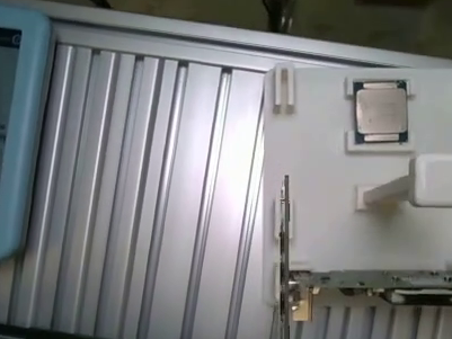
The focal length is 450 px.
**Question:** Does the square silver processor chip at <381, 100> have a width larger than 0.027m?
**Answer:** Yes

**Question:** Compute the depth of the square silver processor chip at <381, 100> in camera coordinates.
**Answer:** Approx. 0.373m

